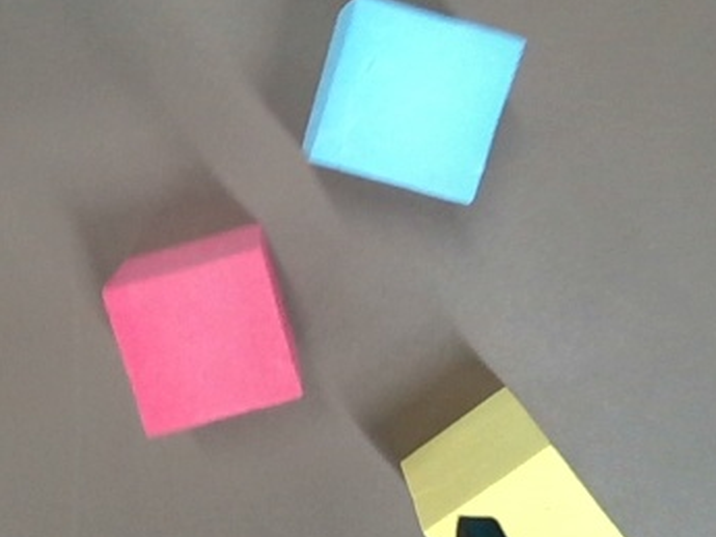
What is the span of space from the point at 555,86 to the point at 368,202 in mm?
92

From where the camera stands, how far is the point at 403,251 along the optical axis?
0.356 metres

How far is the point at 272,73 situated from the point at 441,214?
0.094 m

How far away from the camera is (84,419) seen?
0.358 metres

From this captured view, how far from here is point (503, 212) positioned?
35.7 cm

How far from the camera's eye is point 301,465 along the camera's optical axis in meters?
0.373

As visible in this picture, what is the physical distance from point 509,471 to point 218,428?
131mm

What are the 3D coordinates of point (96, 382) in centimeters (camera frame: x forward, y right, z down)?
(35.4, -11.8, 5.2)

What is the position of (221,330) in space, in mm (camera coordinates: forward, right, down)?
(293, -51, 23)

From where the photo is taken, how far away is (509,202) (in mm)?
356

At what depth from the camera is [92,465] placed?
0.363 m

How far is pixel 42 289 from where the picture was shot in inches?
13.49

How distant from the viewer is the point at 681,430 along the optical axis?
388 mm

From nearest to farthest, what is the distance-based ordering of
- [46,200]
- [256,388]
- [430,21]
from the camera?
[430,21] < [256,388] < [46,200]

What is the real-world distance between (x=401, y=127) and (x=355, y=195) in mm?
69

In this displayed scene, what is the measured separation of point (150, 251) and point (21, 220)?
0.188 ft

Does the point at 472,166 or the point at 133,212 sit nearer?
the point at 472,166

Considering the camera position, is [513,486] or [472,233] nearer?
[513,486]

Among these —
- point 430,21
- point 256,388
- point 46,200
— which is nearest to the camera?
point 430,21

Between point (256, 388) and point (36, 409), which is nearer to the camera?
point (256, 388)

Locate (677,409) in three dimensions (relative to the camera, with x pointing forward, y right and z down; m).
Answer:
(0.386, 0.145, 0.064)

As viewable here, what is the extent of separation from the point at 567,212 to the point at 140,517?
0.239m

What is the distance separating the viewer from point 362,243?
13.91 inches
